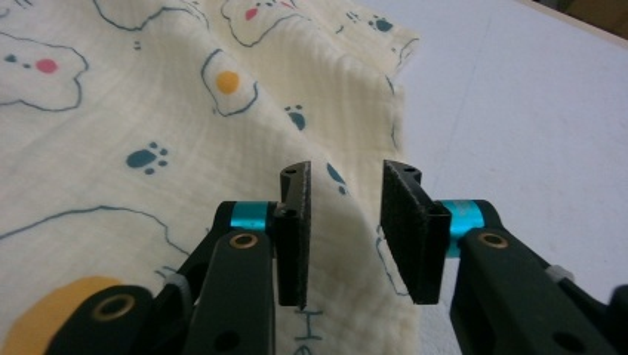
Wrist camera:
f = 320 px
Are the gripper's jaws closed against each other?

No, there is an open gap between them.

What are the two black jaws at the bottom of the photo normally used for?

They close together to grasp and hold objects.

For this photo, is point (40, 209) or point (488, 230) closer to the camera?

Point (488, 230)

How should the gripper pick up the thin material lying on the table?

Pinch a fold or an edge gently and lift slowly so it doesn't snag or slip.

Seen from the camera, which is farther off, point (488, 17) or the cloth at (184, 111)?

Point (488, 17)

